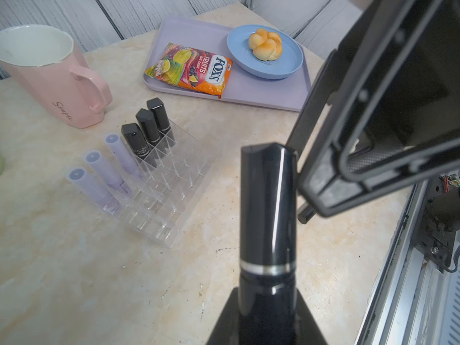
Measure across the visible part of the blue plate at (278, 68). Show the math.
Physical size ≈ 19.2 cm
Edge pixels: (227, 38), (301, 65)
Size in the image = √((301 - 227)² + (65 - 38)²) = 79 px
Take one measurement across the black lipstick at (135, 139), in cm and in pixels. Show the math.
Physical size ≈ 6.3 cm
Edge pixels: (126, 123), (151, 165)
Size in the image = √((151 - 126)² + (165 - 123)²) = 49 px
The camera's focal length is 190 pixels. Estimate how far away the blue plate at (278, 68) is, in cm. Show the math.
Distance from the camera = focal length · physical size / size in the image = 190 · 19.2 / 79 = 46.2 cm
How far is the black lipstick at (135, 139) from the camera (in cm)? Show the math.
Distance from the camera = focal length · physical size / size in the image = 190 · 6.3 / 49 = 24.4 cm
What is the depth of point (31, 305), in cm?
21.3
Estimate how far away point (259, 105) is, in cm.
42.2
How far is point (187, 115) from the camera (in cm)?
37.6
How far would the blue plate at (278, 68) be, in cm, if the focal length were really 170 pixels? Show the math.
Distance from the camera = focal length · physical size / size in the image = 170 · 19.2 / 79 = 41.3 cm
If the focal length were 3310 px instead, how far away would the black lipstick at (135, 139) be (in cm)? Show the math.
Distance from the camera = focal length · physical size / size in the image = 3310 · 6.3 / 49 = 425.6 cm
